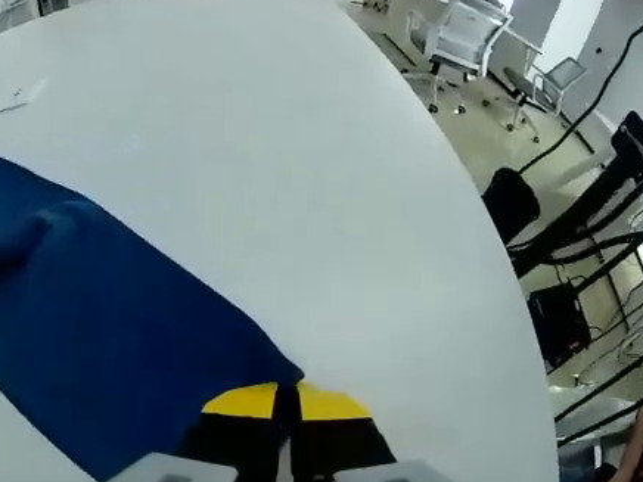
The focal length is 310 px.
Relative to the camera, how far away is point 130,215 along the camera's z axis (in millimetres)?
160

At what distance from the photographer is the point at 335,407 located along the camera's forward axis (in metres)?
0.088

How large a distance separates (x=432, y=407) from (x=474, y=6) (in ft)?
7.206

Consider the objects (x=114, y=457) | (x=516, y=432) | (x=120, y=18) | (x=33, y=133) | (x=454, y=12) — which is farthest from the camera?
(x=454, y=12)

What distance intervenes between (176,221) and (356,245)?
107mm

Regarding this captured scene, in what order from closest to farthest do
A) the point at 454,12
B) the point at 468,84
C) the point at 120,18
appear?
the point at 120,18, the point at 454,12, the point at 468,84

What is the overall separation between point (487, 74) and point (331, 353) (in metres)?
4.006

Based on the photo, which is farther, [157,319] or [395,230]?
[395,230]

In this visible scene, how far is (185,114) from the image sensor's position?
0.735 ft

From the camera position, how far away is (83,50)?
0.282m

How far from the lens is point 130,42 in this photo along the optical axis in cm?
30.5

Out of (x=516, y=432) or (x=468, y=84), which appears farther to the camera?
(x=468, y=84)

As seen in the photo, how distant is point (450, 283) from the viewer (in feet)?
0.605

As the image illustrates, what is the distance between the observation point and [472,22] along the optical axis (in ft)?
4.786

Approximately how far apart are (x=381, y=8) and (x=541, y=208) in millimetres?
3674

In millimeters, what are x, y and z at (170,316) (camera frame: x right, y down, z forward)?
(-66, 34, 124)

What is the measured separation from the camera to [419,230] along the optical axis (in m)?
0.203

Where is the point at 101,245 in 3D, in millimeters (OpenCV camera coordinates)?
(-115, 3, 133)

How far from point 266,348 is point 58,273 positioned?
0.376 feet

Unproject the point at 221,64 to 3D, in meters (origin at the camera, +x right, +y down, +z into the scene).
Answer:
(-0.103, -0.195, 0.287)

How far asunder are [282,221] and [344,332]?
0.074 m

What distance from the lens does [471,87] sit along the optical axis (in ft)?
8.362

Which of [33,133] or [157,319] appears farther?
[33,133]
